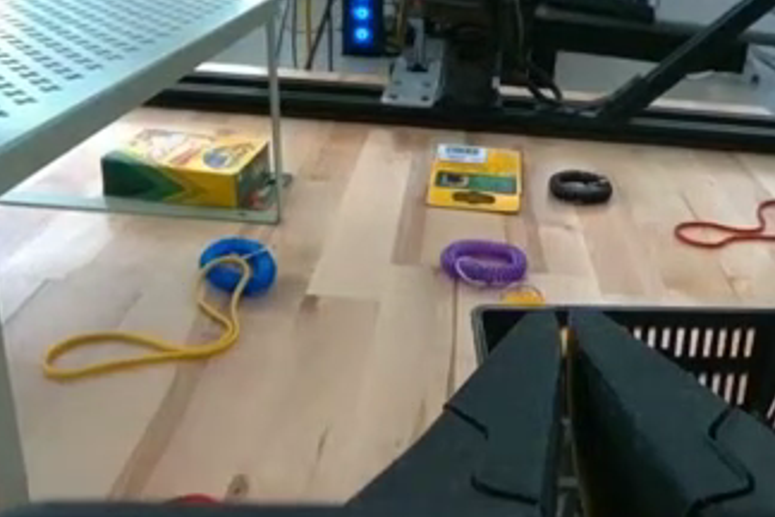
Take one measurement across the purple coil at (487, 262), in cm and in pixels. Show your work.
Real size ≈ 5.5 cm
Edge pixels: (440, 258), (526, 267)
Apparent size = √((526 - 440)² + (267 - 258)²) = 86 px
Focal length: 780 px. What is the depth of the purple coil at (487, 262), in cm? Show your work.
Distance = focal length · real size / apparent size = 780 · 5.5 / 86 = 49.9 cm
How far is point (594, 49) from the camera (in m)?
1.12
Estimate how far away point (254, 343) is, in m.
0.40
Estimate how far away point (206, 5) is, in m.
0.43
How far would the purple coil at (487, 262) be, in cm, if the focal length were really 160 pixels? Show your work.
Distance = focal length · real size / apparent size = 160 · 5.5 / 86 = 10.2 cm
